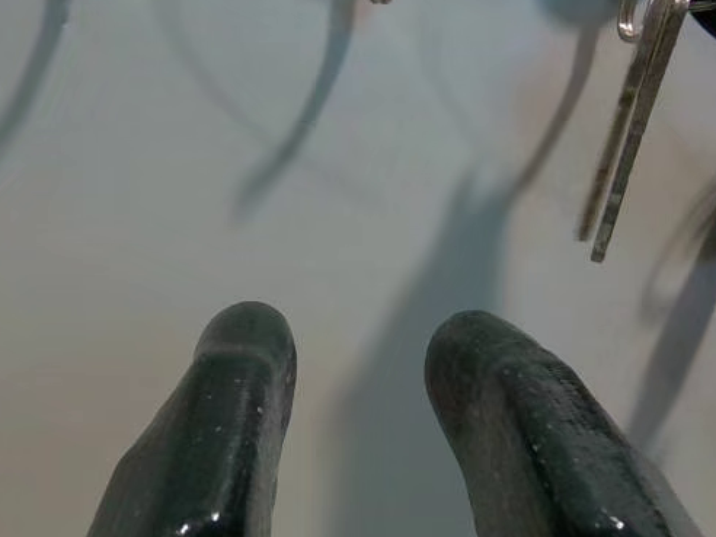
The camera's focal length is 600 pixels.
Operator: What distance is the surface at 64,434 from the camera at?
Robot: 15.0 cm
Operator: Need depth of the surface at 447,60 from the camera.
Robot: 14.7 cm
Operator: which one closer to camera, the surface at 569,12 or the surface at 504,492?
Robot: the surface at 504,492
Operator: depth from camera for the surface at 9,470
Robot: 15.0 cm
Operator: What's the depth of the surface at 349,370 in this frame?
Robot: 16.3 cm
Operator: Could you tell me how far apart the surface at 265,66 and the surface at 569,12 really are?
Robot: 7.7 cm
